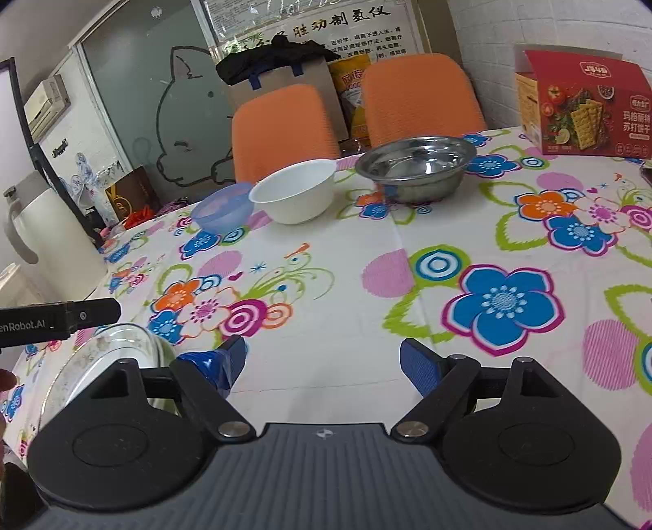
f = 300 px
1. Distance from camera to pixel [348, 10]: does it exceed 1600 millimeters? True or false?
False
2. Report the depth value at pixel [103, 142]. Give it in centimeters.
Approximately 143.5 centimeters.
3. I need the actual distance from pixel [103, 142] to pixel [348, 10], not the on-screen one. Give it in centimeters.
Close to 160.9 centimeters.
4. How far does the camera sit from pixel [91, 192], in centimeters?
About 166.2 centimeters from the camera.
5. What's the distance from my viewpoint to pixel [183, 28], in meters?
The depth is 1.030 meters.
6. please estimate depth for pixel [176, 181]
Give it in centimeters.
Looks like 159.1 centimeters.
